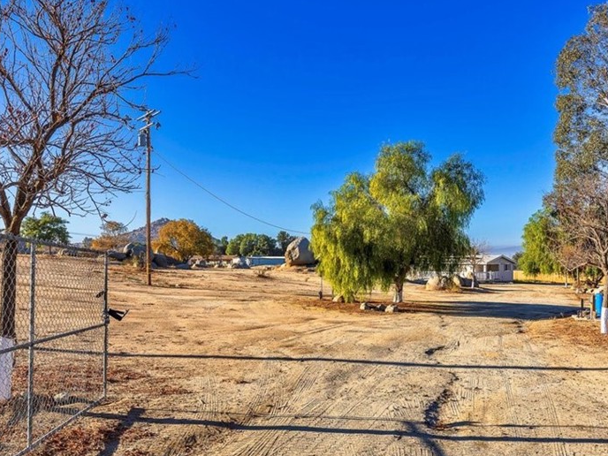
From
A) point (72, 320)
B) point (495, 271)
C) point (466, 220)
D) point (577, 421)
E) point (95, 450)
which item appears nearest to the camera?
point (95, 450)

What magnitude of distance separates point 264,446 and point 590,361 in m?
7.68

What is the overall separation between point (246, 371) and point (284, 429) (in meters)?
2.83

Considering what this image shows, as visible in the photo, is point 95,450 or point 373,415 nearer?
point 95,450

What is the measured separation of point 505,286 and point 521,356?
1507 inches

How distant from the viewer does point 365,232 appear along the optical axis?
785 inches

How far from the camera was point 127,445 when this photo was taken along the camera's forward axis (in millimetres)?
4636

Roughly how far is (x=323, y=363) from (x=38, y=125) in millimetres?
5933

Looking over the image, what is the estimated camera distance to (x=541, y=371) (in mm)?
8649

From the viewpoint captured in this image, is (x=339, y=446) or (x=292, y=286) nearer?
(x=339, y=446)

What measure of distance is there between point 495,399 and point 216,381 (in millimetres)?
3935

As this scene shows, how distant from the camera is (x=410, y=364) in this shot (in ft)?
29.8

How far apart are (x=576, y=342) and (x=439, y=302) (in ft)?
40.5

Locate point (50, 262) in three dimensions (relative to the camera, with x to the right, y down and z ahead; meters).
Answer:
(-11.68, 1.58, 22.66)

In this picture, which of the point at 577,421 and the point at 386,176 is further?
the point at 386,176

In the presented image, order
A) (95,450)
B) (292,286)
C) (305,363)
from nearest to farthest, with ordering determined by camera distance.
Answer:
(95,450) → (305,363) → (292,286)

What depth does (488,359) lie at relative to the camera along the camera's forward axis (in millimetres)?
9849

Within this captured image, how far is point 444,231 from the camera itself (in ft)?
68.9

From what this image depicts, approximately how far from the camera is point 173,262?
50000mm

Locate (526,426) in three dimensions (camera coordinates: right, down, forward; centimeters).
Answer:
(248, 222, 558)

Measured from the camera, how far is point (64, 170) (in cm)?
535

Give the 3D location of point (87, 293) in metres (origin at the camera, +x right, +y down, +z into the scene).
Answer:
(-8.40, 2.57, 19.10)

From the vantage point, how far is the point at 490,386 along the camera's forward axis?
751 cm
